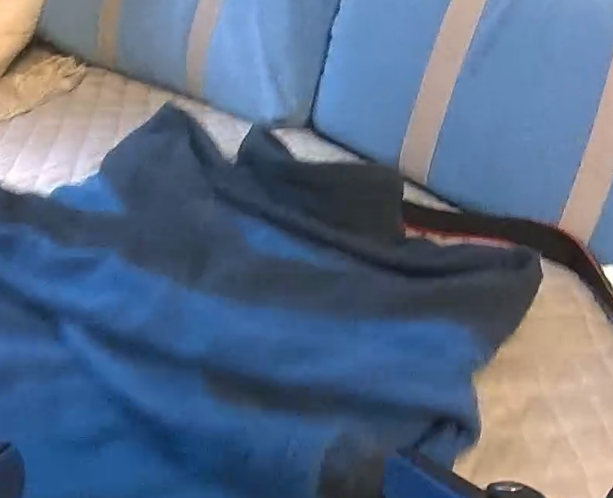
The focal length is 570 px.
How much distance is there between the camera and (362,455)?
0.293 meters

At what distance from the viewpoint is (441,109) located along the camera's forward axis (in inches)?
26.58

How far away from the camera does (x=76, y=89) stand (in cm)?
91.9

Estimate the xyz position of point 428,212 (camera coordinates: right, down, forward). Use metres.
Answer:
(0.143, -0.044, 0.657)

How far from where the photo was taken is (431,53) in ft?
2.205

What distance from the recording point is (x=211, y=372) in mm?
386

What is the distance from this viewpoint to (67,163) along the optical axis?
701 millimetres

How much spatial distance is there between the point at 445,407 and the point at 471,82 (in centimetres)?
42.3

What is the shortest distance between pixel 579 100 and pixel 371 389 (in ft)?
1.353

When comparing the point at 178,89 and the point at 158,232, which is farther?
the point at 178,89

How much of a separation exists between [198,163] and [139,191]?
0.281 ft

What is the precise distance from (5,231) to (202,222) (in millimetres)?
187

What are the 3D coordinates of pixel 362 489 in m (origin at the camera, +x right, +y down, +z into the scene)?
(0.033, 0.125, 0.282)

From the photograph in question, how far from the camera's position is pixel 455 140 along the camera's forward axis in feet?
2.199

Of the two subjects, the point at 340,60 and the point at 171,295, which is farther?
the point at 340,60

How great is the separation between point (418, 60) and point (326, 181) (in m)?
0.236

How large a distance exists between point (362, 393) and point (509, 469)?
0.145m

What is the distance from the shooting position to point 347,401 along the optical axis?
38.1 centimetres

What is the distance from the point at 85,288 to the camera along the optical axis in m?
0.437

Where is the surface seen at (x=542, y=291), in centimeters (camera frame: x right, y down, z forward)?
(25.5, 3.9, 57.4)

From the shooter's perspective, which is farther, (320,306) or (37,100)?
(37,100)

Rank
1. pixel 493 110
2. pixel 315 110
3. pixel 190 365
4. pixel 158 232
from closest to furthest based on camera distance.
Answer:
pixel 190 365 < pixel 158 232 < pixel 493 110 < pixel 315 110

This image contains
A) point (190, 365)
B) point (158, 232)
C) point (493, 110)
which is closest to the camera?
point (190, 365)
